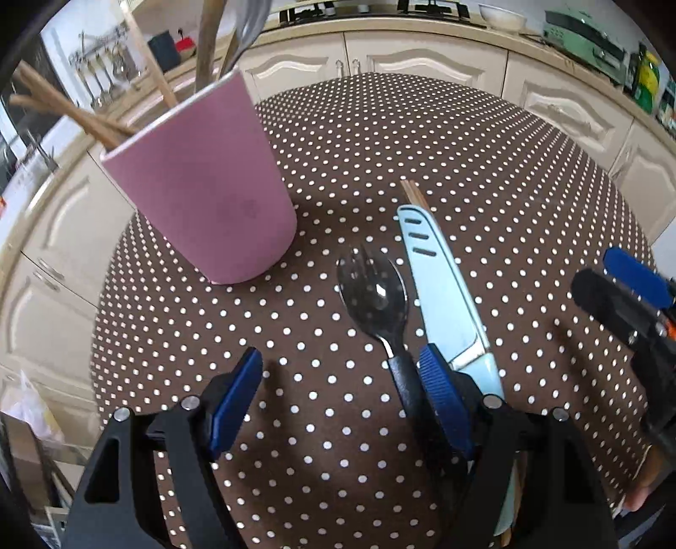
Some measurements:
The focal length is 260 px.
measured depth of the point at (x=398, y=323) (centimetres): 12
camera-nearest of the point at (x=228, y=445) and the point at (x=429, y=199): point at (x=228, y=445)
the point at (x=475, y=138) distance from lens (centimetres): 19
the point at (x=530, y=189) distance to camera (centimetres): 16
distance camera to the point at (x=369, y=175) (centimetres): 18
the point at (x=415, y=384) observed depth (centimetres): 11
